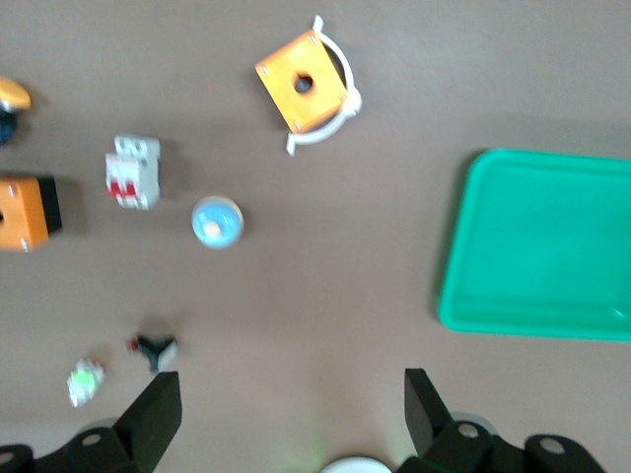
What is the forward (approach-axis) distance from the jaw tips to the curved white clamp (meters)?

0.319 meters

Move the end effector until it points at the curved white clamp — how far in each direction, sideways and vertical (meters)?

0.037 meters to the right, 0.163 meters up

